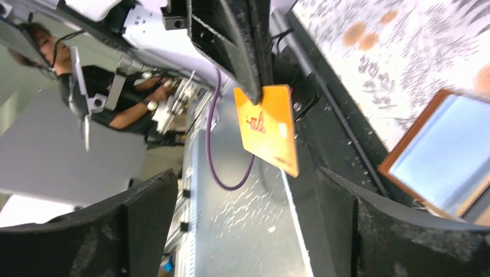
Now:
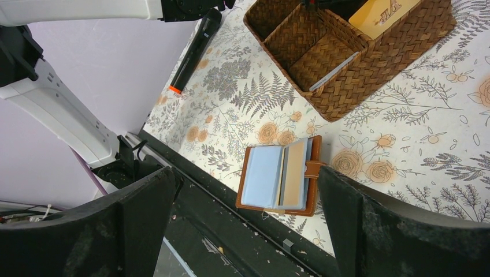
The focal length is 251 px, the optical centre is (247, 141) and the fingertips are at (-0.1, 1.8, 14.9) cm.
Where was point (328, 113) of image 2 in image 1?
out of view
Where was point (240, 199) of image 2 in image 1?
[389, 165]
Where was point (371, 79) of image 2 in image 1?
out of view
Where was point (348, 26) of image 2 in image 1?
out of view
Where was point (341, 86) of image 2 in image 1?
out of view
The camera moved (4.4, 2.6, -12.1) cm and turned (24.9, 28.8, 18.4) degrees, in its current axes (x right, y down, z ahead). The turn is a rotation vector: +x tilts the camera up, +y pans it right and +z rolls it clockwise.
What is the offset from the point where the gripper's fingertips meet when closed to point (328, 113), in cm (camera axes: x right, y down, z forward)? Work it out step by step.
Match in image 1: out of view, so can't triangulate
Depth by eye ≈ 33.4 cm
Right of the camera = (x - centre x) × depth / focal length = (328 - 247) × 33.4 / 251 = 10.8 cm
Down from the camera = (y - centre y) × depth / focal length = (113 - 141) × 33.4 / 251 = -3.7 cm
From the fingertips = (right, down, depth) - fingertips = (10.8, -3.7, 33.4) - (-0.1, 1.8, 14.9) = (10.9, -5.5, 18.5) cm
Is that point where the fingertips would close? no
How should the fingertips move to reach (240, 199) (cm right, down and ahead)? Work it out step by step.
Match in image 1: (389, 165)
Lens distortion: small
Corrected for the turn = (389, 165) rotated by (-24.9, -28.8, -18.4) degrees = (275, 248)
Disparity in y = 248 - 199 = 49 px
Pixels from centre = 248 - 141 = 107 px
Depth = (focal length × move down - pixels from centre × move ahead) / disparity = (251 × 2.6 - 107 × (-12.1)) / 49 = (652.6 - (-1294.7)) / 49 = 1947.3 / 49 = 39.7 cm
Right of the camera ≈ -1.2 cm
Down from the camera ≈ 9.3 cm
From the fingertips = (right, down, depth) - fingertips = (-1.2, 9.3, 39.7) - (-0.1, 1.8, 14.9) = (-1.1, 7.5, 24.8) cm
Is that point where the fingertips would close? no
